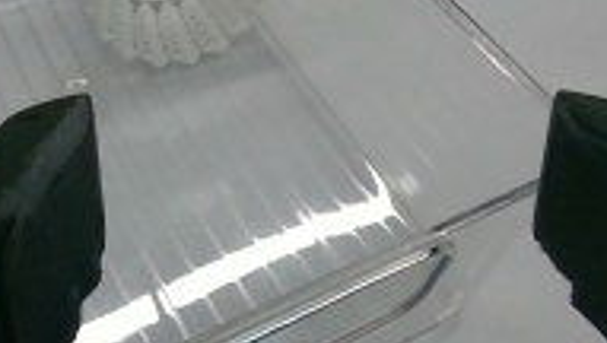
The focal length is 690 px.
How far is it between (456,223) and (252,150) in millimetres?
109

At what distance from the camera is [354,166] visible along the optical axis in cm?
23.7

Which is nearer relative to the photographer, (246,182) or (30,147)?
(30,147)

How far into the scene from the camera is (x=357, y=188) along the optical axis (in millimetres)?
232

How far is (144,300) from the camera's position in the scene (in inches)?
7.74

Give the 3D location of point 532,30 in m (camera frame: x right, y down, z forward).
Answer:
(0.096, -0.060, 0.296)

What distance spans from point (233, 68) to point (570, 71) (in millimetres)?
136

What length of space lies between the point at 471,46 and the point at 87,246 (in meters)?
0.11

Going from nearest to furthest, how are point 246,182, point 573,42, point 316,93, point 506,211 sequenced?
1. point 506,211
2. point 246,182
3. point 316,93
4. point 573,42

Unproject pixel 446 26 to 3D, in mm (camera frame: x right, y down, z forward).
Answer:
(36, -36, 175)

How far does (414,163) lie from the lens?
9.56 inches

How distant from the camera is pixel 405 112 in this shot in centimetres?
25.7

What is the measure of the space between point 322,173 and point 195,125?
0.155ft

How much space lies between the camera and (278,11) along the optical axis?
11.07 inches

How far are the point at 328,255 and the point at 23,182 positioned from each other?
5.67 inches

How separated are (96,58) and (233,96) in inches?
2.09

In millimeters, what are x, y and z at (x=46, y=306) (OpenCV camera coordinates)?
(-31, 16, 81)

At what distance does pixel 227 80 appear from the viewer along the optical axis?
0.25 meters

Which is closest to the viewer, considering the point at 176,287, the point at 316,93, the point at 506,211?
the point at 506,211

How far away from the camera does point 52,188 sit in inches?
3.27

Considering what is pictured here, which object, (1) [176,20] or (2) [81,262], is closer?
(2) [81,262]

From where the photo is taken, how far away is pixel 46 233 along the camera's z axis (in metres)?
0.08

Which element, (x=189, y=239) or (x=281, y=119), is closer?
(x=189, y=239)
